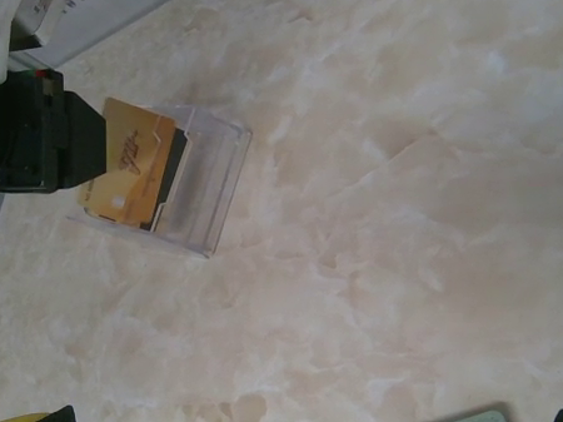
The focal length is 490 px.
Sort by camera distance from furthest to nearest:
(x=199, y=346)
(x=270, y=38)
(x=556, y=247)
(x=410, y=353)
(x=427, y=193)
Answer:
(x=270, y=38), (x=199, y=346), (x=427, y=193), (x=410, y=353), (x=556, y=247)

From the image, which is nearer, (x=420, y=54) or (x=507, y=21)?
(x=507, y=21)

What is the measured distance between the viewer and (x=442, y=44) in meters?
0.310

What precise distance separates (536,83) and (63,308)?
450 mm

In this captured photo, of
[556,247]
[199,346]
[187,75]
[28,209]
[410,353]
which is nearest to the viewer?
[556,247]

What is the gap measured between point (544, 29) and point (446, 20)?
6.5 cm

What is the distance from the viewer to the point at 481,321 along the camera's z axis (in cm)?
23.0

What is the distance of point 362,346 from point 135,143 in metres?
0.215

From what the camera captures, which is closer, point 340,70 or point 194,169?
point 340,70

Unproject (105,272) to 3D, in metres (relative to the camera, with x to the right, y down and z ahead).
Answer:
(-0.163, 0.057, 0.462)

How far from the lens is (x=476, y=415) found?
0.215m

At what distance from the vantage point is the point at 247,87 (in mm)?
426

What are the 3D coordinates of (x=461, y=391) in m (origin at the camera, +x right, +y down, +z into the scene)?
(0.085, 0.085, 0.223)

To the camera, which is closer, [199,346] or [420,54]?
[420,54]

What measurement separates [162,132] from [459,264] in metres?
0.230

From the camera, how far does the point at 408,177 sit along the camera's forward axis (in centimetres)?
28.8

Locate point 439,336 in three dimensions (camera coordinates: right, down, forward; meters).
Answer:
(0.080, 0.063, 0.240)

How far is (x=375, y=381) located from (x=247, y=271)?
0.127 m

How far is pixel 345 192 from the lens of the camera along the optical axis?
0.314 m

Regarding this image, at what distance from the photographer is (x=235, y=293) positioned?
343 millimetres

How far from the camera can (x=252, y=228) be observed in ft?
1.173

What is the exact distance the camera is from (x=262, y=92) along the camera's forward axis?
0.409 metres

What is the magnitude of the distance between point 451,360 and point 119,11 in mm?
614
